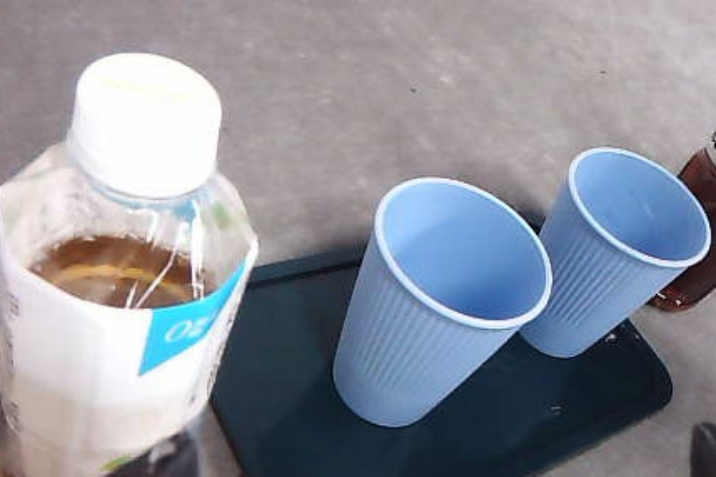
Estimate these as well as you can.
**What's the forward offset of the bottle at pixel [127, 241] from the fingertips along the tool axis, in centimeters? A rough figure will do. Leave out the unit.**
7

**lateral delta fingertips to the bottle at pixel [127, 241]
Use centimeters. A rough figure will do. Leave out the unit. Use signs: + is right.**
-8

